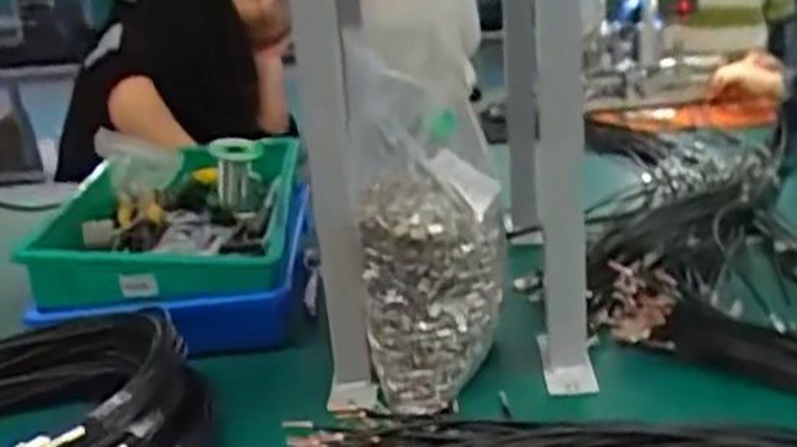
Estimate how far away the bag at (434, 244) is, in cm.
68.5
